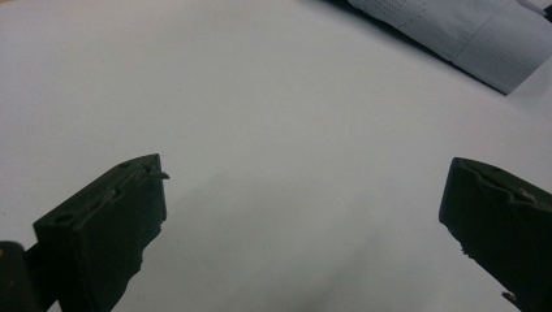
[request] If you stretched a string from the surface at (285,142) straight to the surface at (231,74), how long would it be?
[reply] 83 mm
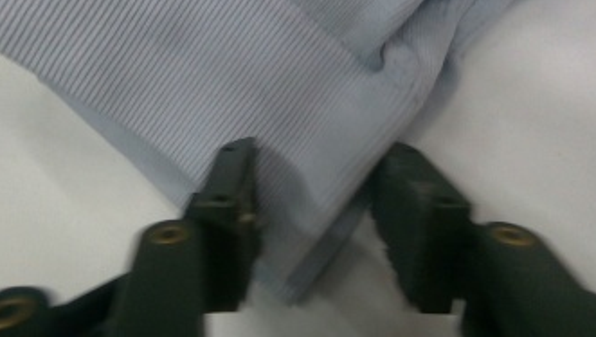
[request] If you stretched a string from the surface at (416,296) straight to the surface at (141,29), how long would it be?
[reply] 89 mm
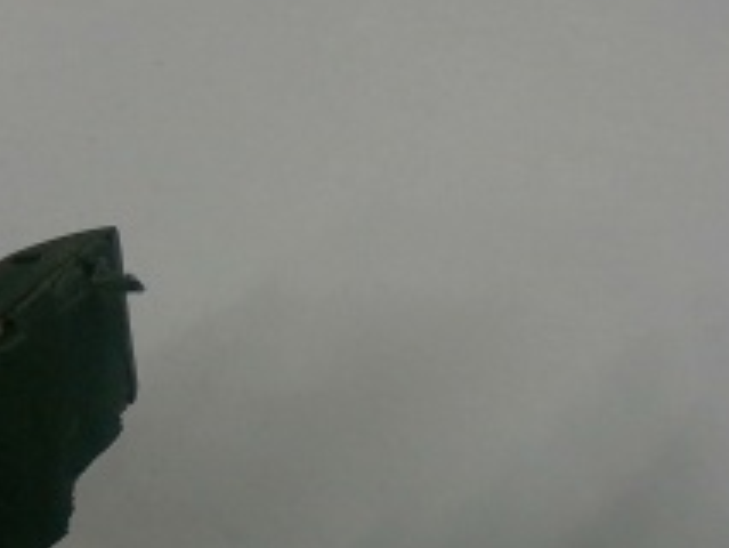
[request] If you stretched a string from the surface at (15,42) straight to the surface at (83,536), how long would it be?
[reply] 147 mm
